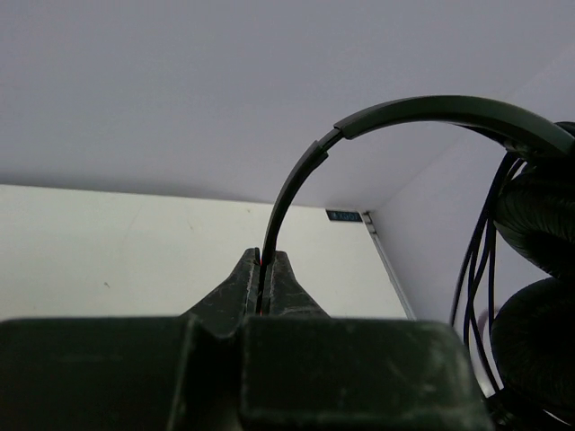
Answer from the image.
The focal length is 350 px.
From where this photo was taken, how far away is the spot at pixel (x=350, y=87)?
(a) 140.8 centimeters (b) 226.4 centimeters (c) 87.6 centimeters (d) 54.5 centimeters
(d)
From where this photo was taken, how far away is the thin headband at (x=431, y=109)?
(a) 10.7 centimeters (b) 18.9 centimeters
(a)
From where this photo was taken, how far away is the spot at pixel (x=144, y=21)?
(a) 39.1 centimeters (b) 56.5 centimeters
(a)
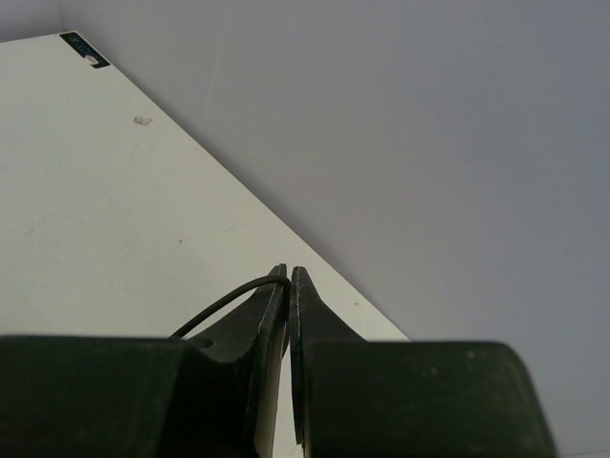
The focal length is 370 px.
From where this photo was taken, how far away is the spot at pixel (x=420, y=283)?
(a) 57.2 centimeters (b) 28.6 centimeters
(a)
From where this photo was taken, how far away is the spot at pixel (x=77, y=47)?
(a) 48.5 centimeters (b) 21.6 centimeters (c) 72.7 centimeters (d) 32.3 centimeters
(c)
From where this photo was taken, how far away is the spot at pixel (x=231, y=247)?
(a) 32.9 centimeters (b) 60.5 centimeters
(b)
